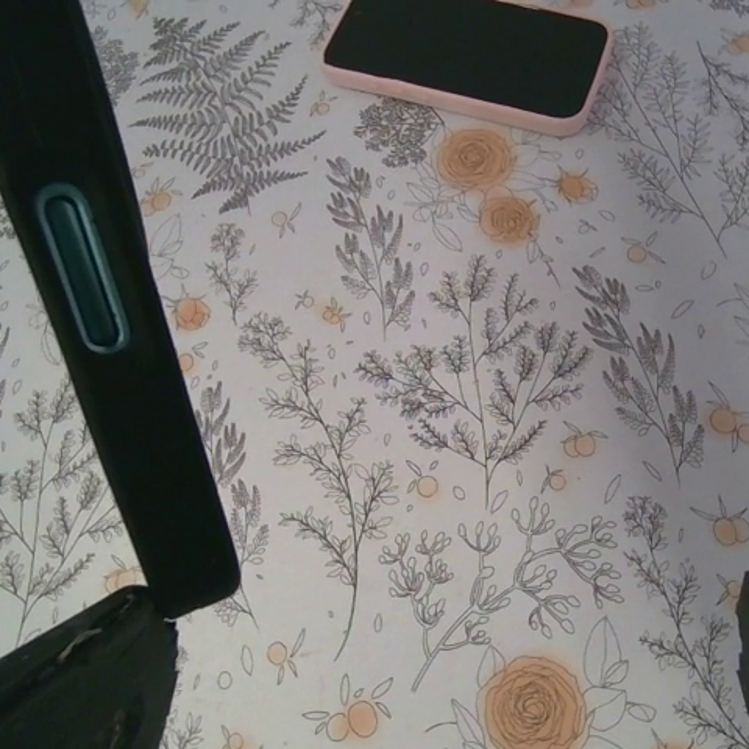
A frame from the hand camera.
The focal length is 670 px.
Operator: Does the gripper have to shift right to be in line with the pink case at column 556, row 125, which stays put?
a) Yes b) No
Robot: a
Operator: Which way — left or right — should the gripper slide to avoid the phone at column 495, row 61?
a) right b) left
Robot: b
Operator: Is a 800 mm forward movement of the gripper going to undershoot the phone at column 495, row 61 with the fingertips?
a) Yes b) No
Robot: b
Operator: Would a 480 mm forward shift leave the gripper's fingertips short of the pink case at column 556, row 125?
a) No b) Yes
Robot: a
